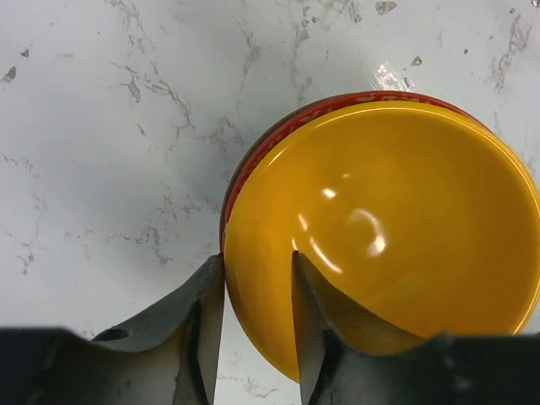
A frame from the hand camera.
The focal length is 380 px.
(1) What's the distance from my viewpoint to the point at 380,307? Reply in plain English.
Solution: The picture puts the point at 380,307 at a depth of 0.174 m.
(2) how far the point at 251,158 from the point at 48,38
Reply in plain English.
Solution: In the real scene, the point at 251,158 and the point at 48,38 are separated by 0.149 m, point to point.
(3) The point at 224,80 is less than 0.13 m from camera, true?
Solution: no
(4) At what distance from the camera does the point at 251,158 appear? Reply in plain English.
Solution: Relative to the camera, the point at 251,158 sits at a depth of 0.139 m.
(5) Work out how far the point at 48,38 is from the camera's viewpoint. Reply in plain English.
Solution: The distance between the camera and the point at 48,38 comes out to 0.203 m.
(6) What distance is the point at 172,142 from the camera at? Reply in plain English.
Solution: The range from the camera to the point at 172,142 is 0.214 m.
